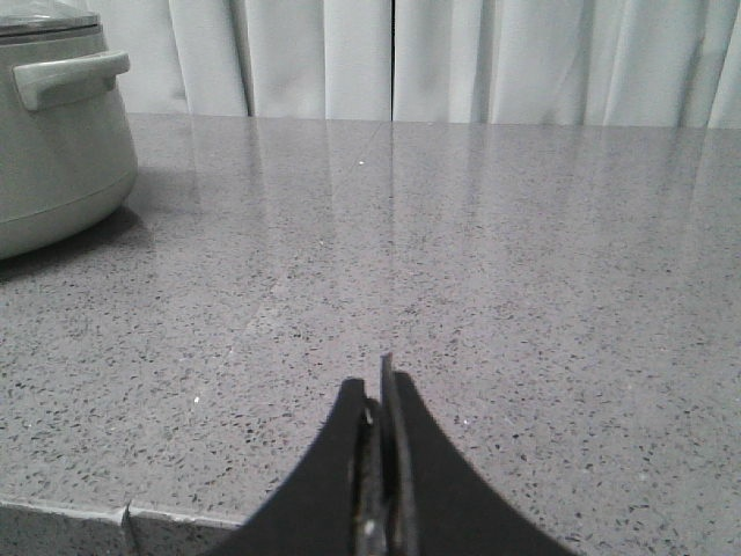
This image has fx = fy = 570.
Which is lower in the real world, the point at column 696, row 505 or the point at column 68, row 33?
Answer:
The point at column 696, row 505.
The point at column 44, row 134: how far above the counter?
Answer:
8.2 cm.
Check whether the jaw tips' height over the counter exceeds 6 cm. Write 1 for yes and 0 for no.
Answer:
1.
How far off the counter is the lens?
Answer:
16.3 cm.
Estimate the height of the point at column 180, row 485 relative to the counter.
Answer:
0.0 cm.
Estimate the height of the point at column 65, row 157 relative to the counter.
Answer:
6.6 cm.
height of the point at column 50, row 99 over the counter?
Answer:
10.2 cm.
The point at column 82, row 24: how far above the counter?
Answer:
14.0 cm.
